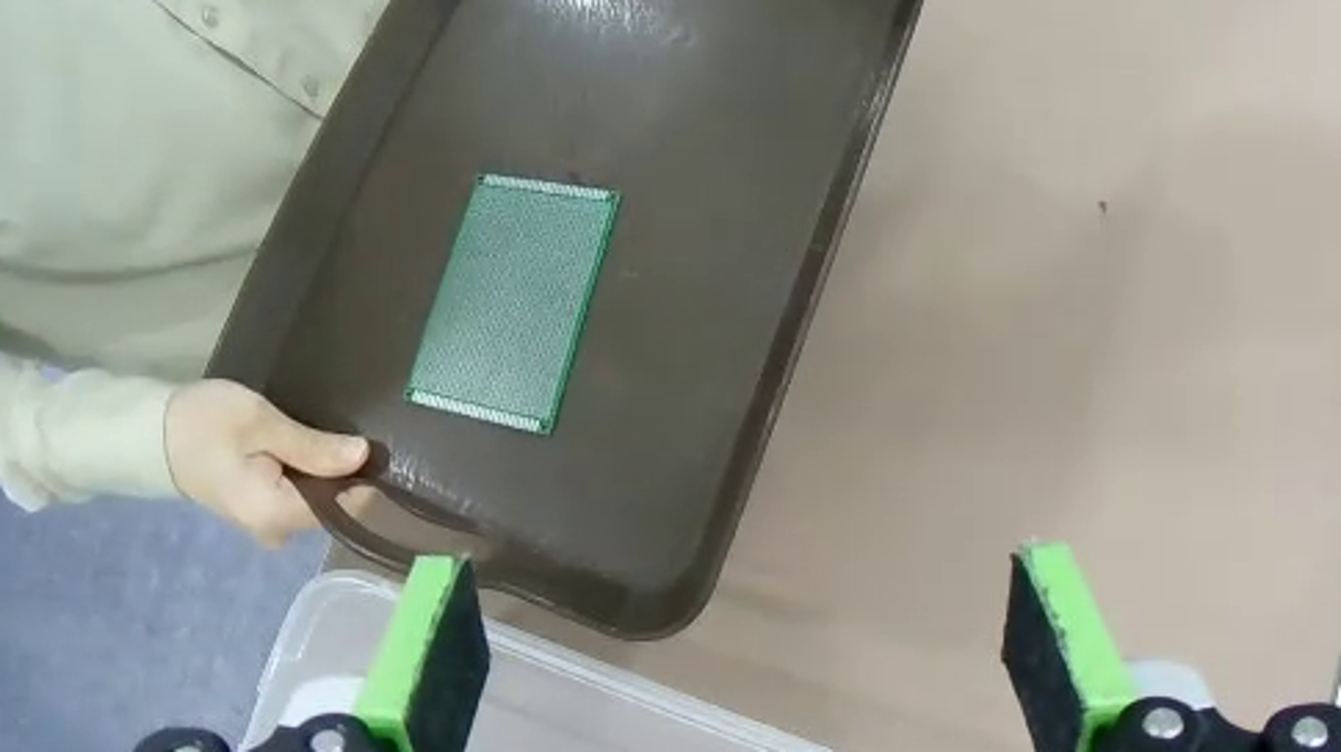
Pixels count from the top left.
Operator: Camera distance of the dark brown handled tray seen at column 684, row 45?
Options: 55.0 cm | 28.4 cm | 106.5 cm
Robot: 55.0 cm
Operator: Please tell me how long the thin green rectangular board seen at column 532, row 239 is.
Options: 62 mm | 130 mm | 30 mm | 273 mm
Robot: 130 mm
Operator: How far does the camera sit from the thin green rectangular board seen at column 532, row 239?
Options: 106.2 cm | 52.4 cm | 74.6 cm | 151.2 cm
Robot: 52.4 cm
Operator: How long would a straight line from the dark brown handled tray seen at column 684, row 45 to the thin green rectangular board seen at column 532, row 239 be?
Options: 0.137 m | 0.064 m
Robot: 0.137 m
